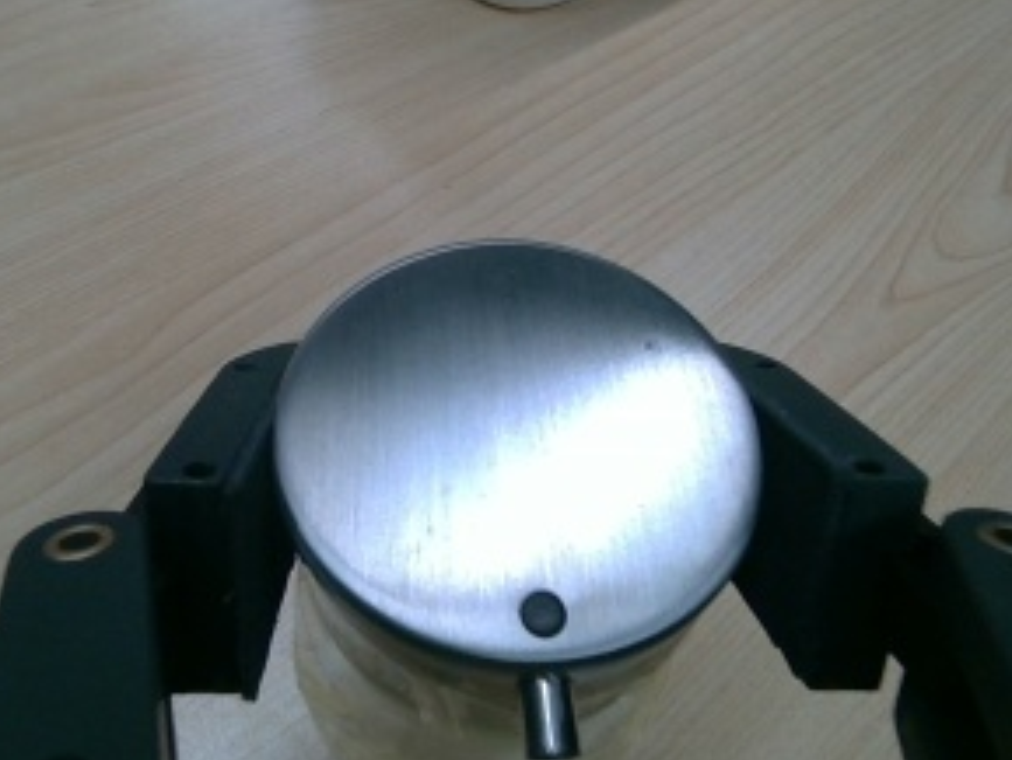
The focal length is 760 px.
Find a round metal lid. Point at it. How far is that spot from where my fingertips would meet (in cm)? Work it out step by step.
Where the fingertips would meet: at (482, 404), depth: about 11.4 cm
Round metal lid: at (516, 429), depth: about 7.7 cm
Forward = object depth - fingertip depth = 7.7 - 11.4 = -3.7 cm
Right of the fingertips: about 0.0 cm
Down from the fingertips: about 0.0 cm
Total distance = sqrt(forward^2 + right^2 + down^2) = sqrt((-3.7)^2 + 0.0^2 + 0.0^2) = 3.7 cm
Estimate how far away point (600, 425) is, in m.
0.077
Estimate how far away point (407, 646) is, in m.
0.065
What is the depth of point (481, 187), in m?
0.250
